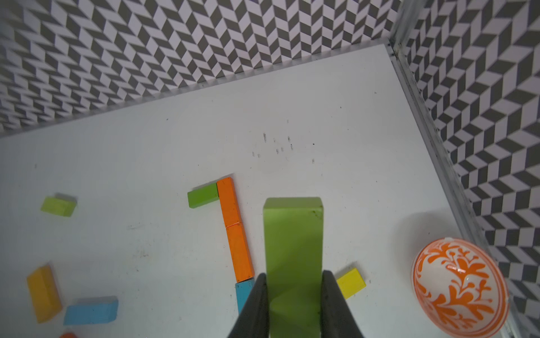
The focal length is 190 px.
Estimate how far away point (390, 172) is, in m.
0.36
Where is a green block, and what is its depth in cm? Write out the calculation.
Pixel: (293, 240)
Endpoints: (266, 267), (322, 267)
Apparent size = 322 - 266 = 56 px
Real size ≈ 2.2 cm
Distance from the camera = focal length * real size / apparent size = 190 * 2.2 / 56 = 7.5 cm
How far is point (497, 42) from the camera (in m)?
0.26
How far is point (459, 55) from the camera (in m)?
0.32
